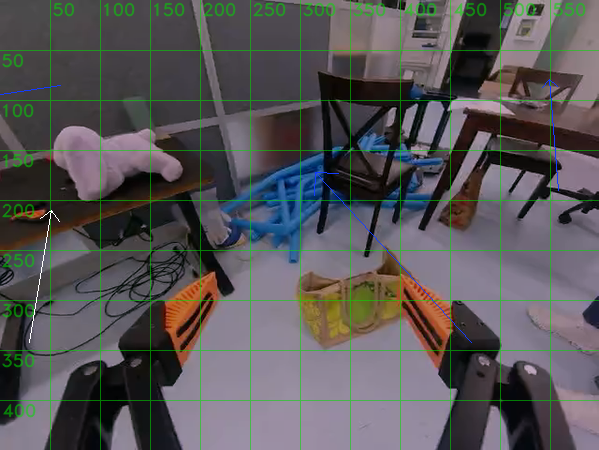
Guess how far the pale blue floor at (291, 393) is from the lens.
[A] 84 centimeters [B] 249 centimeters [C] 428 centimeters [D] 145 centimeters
[A]
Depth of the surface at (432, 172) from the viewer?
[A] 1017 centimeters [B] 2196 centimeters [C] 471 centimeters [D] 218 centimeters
[D]
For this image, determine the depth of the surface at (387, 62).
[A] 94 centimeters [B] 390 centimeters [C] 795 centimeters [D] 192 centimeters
[D]
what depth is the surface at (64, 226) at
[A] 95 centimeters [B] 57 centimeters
[B]
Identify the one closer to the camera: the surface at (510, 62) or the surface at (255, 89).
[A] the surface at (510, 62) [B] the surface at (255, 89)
[B]
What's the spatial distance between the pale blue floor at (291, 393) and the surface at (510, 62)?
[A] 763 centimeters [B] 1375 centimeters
[A]
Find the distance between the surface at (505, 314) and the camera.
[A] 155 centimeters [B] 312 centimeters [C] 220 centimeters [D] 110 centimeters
[D]
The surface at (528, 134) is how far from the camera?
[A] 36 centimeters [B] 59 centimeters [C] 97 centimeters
[C]
